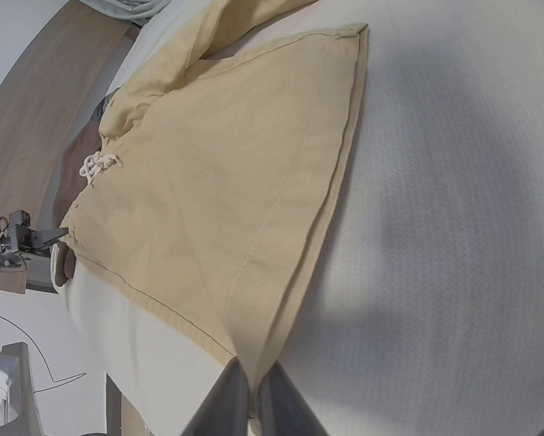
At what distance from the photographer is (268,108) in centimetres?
14.3

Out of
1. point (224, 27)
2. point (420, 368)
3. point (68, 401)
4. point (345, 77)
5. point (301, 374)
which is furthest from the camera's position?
point (68, 401)

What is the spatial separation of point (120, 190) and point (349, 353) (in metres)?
0.288

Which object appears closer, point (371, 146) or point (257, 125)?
point (371, 146)

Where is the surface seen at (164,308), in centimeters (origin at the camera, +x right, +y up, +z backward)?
(-8.0, -6.7, -15.1)

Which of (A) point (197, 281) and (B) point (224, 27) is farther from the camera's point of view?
(B) point (224, 27)

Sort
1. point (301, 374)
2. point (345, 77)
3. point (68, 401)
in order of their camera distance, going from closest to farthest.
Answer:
point (301, 374), point (345, 77), point (68, 401)

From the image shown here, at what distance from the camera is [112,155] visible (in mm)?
295

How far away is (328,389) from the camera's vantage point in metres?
0.081

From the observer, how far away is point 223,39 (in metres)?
0.203

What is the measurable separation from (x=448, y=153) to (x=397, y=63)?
0.062 m

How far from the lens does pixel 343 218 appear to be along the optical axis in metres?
0.101

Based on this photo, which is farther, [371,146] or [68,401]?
[68,401]

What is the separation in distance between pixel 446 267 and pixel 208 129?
6.81 inches

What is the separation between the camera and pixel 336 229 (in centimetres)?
10.1

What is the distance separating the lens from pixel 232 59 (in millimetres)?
190

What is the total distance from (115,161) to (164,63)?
0.163 m

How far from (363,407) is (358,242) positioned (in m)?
0.069

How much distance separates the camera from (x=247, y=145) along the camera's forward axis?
0.144 metres

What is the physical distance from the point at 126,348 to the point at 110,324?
0.059 m

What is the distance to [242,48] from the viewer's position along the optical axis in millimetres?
201

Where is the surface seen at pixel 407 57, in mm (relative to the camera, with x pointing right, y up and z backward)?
(75, 88, -102)

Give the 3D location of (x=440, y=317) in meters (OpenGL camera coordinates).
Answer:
(0.063, -0.035, -0.068)
